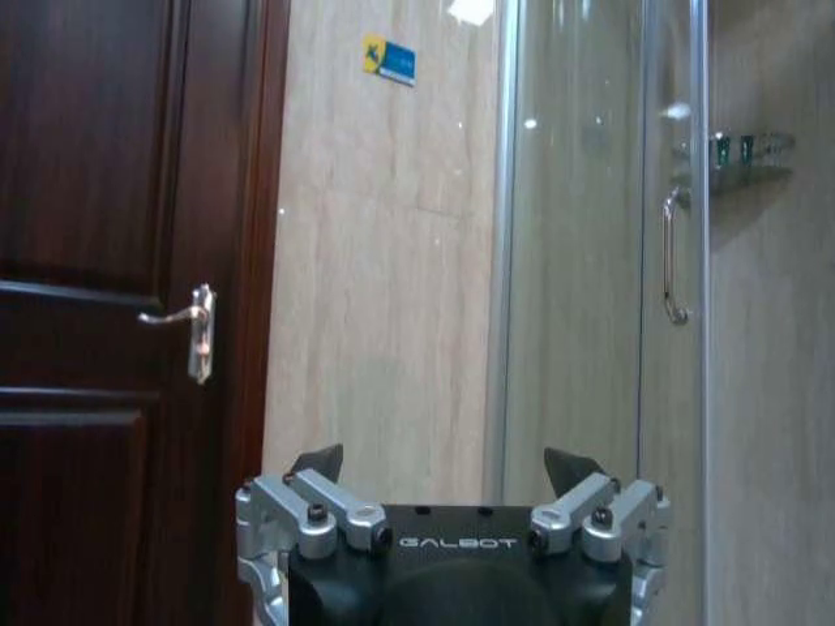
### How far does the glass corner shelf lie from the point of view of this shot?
49.8 inches

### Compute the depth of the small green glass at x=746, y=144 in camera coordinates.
49.7 inches

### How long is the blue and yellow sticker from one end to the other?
4.5 inches

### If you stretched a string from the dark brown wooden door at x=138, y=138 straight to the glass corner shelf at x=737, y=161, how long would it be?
61.0 inches

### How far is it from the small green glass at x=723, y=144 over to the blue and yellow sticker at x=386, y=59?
41.8 inches

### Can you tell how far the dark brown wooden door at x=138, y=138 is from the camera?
31.3 inches

